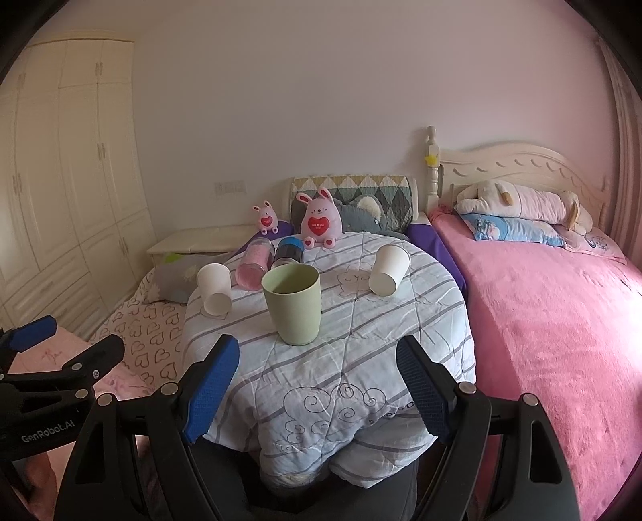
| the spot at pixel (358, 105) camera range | 1.162 meters |
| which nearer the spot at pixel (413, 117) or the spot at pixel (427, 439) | The spot at pixel (427, 439) |
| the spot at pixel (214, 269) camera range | 0.452 meters |
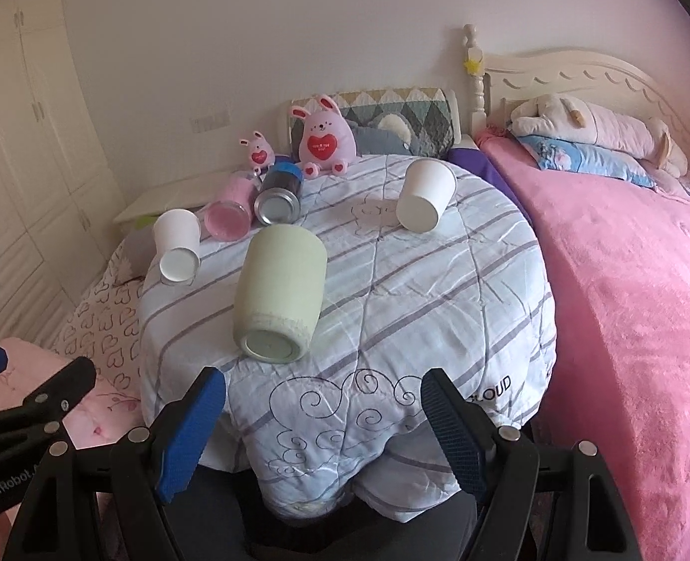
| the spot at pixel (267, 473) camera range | 0.263 meters |
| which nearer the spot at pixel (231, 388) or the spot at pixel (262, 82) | The spot at pixel (231, 388) |
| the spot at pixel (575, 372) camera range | 0.431 meters |
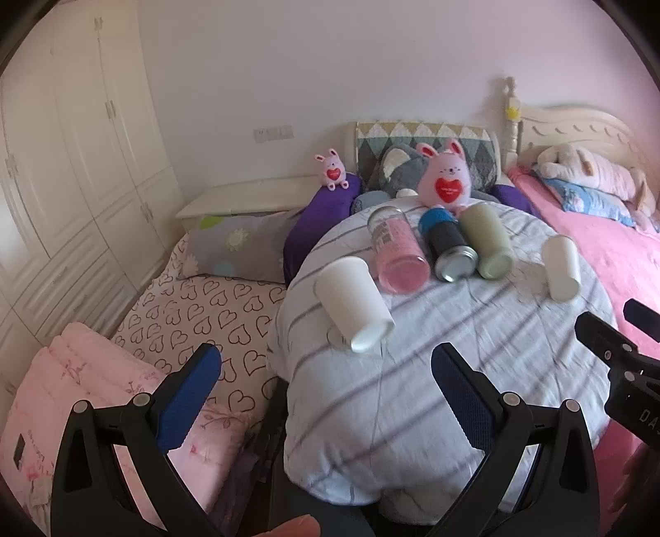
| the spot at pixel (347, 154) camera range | 1.099 meters |
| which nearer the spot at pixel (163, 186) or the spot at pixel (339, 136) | The spot at pixel (339, 136) |
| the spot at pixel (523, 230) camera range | 0.392 meters |
